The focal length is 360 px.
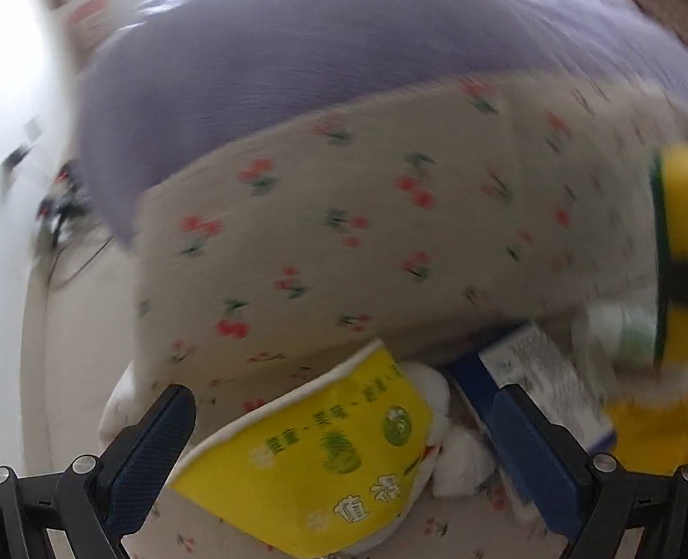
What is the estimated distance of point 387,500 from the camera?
0.402 ft

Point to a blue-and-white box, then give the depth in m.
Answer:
(531, 376), 0.163 m

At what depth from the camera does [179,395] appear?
96 millimetres

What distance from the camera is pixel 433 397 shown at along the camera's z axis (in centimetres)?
16.7

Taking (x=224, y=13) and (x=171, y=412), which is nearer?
(x=171, y=412)

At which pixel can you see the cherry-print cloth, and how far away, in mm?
[357, 219], 123 mm

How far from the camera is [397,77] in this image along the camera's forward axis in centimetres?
11.6

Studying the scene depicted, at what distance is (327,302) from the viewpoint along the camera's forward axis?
143 millimetres

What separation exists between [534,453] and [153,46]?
0.198 meters

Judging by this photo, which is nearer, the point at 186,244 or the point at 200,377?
the point at 186,244

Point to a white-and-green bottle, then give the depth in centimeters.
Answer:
(618, 330), 17.2 centimeters

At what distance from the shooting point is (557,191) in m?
0.138

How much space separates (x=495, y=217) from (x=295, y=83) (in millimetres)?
95

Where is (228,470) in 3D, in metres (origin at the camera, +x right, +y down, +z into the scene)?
(-0.042, 0.070, 0.112)

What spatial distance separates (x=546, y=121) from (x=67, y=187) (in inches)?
49.58

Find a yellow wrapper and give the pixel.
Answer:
(659,434)

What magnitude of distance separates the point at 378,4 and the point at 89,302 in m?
0.874

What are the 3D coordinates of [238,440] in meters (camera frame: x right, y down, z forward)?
(-0.038, 0.058, 0.116)

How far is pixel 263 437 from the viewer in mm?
118

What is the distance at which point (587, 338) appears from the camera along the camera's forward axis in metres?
0.175

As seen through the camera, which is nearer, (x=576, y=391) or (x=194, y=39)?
(x=194, y=39)

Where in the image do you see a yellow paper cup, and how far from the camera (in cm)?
[322,463], 12.0 cm
